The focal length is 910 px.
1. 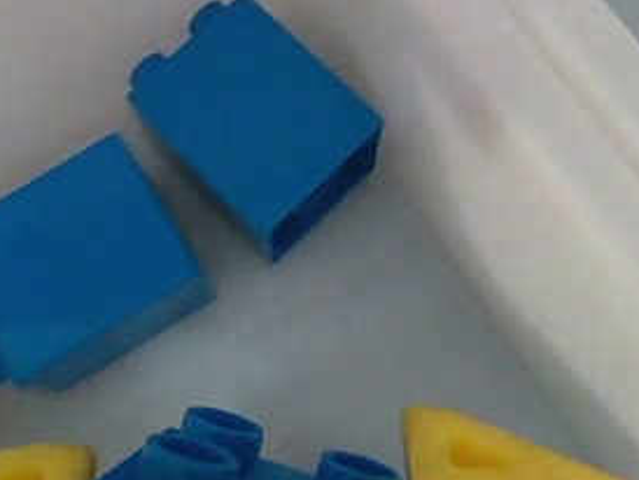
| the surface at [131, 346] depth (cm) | 18.6 |
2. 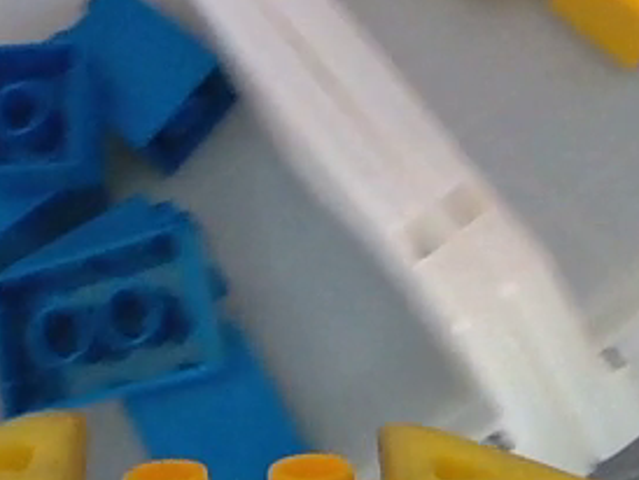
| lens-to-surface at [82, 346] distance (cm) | 19.6 |
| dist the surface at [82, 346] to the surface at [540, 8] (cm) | 15.6 |
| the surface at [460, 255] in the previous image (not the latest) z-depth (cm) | 18.8 |
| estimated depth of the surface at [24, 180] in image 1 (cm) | 17.7 |
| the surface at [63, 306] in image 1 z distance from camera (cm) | 16.4 |
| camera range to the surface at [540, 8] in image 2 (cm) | 25.8 |
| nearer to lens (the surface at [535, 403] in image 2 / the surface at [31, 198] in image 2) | surface at [535, 403] in image 2 |
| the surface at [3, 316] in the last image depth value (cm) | 20.1 |
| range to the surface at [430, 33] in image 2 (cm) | 26.0 |
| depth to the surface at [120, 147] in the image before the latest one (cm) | 17.0 |
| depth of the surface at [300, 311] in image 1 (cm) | 19.5 |
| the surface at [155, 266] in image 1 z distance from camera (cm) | 16.5 |
